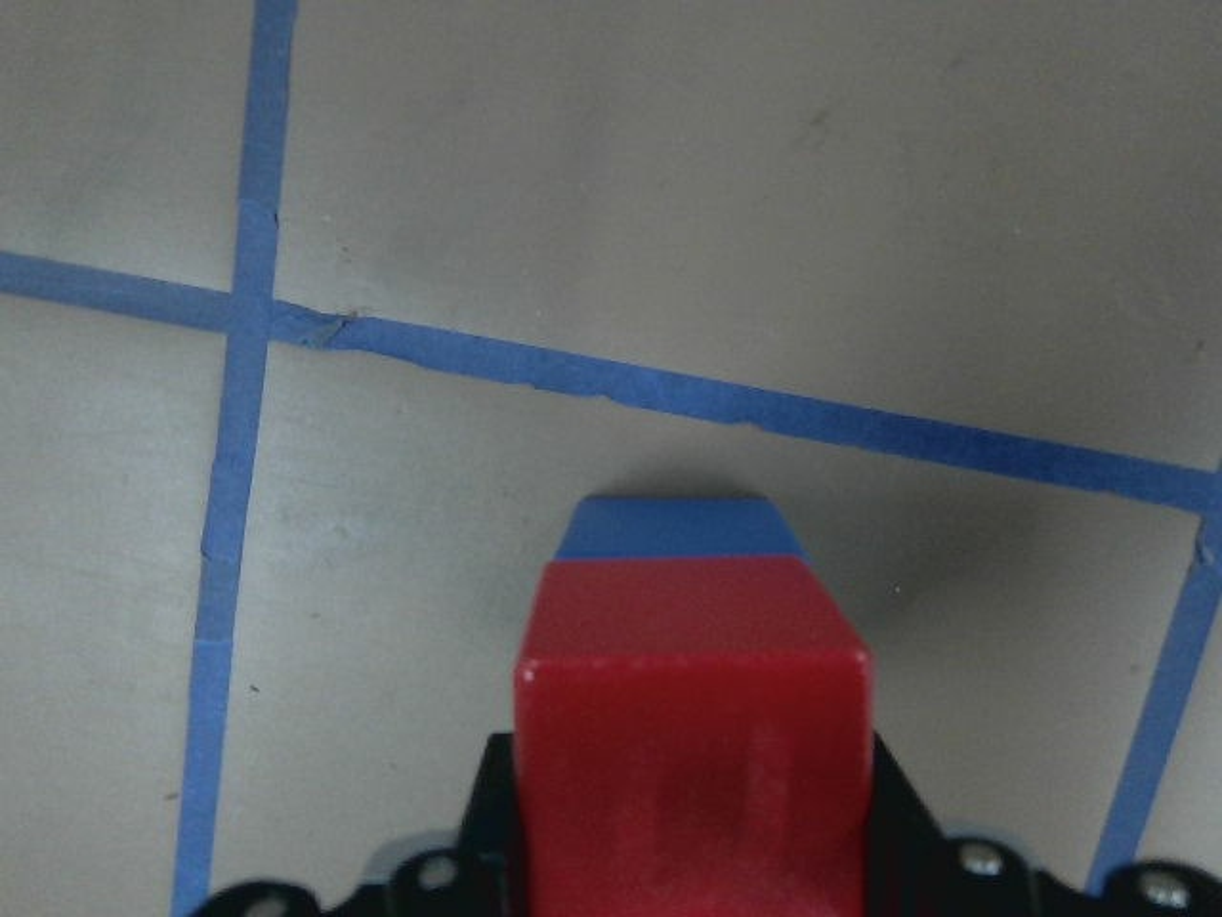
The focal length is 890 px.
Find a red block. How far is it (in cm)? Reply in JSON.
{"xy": [694, 692], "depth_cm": 12.8}
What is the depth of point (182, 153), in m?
0.207
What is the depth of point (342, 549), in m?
0.223
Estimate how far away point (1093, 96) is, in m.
0.195
